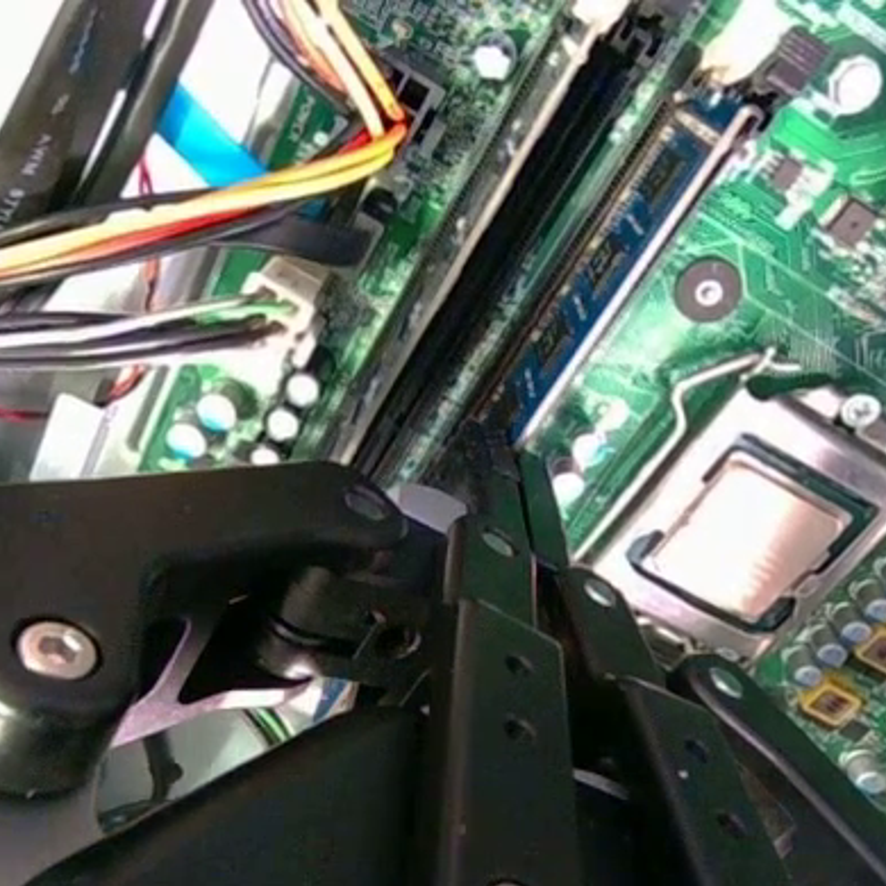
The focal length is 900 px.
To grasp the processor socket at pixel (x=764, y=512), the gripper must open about 2 inches.
